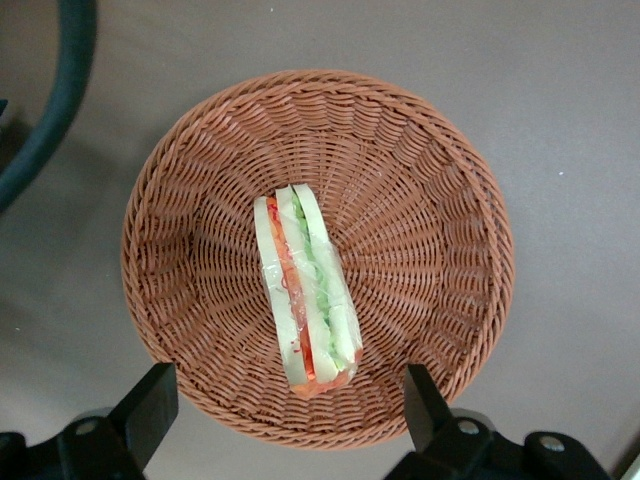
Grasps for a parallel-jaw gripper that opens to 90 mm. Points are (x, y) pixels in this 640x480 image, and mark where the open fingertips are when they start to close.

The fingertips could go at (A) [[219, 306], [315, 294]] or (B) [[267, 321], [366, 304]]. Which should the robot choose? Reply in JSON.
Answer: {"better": "B", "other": "finger_hits_object"}

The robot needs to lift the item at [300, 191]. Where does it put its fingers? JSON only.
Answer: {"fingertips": [[268, 323], [366, 299]]}

